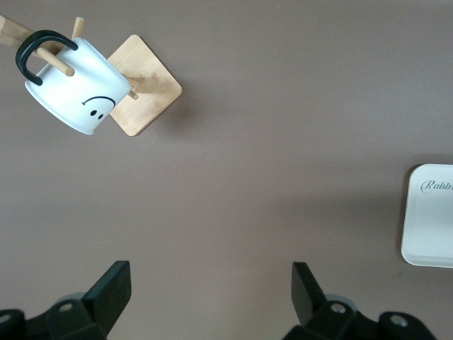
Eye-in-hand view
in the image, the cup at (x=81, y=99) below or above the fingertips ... above
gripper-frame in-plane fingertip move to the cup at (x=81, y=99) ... 16.5 cm to the left, 13.5 cm up
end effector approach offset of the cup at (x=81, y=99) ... 17.0 cm
